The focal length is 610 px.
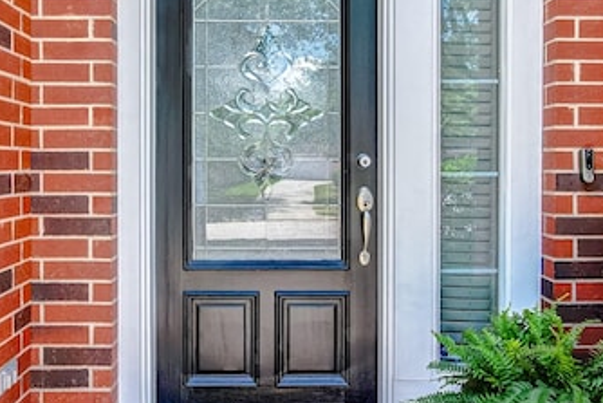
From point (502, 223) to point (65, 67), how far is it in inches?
64.4

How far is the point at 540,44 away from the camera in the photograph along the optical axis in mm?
2194

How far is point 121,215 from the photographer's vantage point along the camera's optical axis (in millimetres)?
2155

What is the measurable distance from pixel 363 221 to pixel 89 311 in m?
1.03

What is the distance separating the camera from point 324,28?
2.32 meters

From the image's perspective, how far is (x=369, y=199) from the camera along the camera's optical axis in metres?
2.32

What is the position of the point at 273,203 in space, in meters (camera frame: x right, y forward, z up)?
(-0.11, 2.35, -0.01)

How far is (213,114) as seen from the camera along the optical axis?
7.57ft

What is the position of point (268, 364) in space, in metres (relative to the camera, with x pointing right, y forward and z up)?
(-0.13, 2.38, -0.62)

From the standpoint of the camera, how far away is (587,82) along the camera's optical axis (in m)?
2.11

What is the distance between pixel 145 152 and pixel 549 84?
1440 mm

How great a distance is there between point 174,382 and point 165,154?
0.87m

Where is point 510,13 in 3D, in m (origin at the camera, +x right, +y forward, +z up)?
(0.74, 2.19, 0.67)

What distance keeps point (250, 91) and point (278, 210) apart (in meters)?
0.47

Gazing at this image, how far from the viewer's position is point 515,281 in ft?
7.38

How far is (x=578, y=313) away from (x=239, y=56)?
1514 millimetres

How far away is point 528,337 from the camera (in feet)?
5.84

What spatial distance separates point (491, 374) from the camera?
66.9 inches
